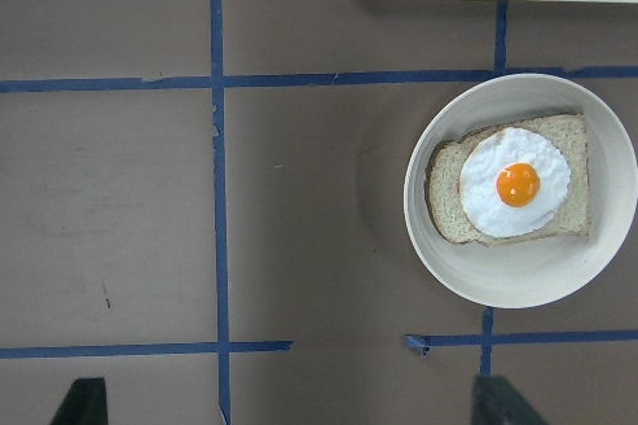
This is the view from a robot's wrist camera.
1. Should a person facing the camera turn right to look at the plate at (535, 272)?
no
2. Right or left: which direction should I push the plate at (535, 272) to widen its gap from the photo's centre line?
right
